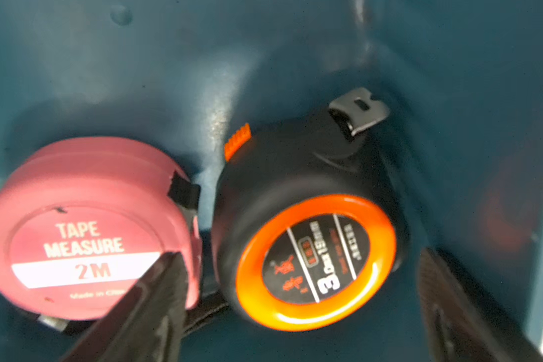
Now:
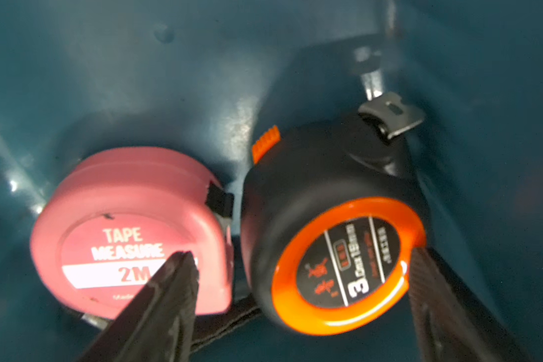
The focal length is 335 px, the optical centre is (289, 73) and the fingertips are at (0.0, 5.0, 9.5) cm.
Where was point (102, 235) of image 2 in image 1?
[55, 231]
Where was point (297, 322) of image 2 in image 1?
[266, 318]
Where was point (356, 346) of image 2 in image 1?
[328, 343]
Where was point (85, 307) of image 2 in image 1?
[40, 307]
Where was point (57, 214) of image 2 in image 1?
[5, 209]
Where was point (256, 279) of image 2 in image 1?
[223, 275]
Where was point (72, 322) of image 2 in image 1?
[26, 325]
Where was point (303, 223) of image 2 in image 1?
[267, 218]
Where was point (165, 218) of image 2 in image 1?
[124, 211]
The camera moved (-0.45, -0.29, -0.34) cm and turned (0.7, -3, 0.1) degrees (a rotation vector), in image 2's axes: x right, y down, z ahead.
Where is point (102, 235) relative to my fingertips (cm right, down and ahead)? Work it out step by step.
Same point in image 1: (55, 231)
Lens distortion: small
With the camera's turn undone = (55, 231) rotated by (-0.7, 3, -0.1) degrees = (79, 231)
Shift in x = 79 - 102 = -23 px
Pixels from centre = 79 - 289 = -210 px
Depth = (focal length · move right - pixels from centre · move ahead) / shift = (335 · (-0.45) - (-210) · (-0.34)) / (-23) = (-150.75 - 71.4) / (-23) = -222.15 / (-23) = 9.7 cm
Right of the camera ≈ -5.4 cm
Down from the camera ≈ 4.4 cm
Offset = (right, down, depth) - fingertips = (-5.4, 4.4, 9.7) - (0.0, 5.0, 9.5) = (-5.4, -0.6, 0.2) cm
Would closing now pinch that exact spot? no
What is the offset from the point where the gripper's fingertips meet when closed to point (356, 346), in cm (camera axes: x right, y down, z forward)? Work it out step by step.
Same point in image 1: (328, 343)
Lens distortion: small
With the camera's turn undone = (328, 343) rotated by (-0.7, 3, -0.1) degrees = (347, 352)
Shift in x = 347 - 356 = -9 px, too small to triangulate
Depth ≈ 11.9 cm
Right of the camera ≈ 2.4 cm
Down from the camera ≈ 9.1 cm
Offset = (right, down, depth) - fingertips = (2.4, 9.1, 11.9) - (0.0, 5.0, 9.5) = (2.4, 4.1, 2.4) cm
Would closing now pinch that exact spot? no
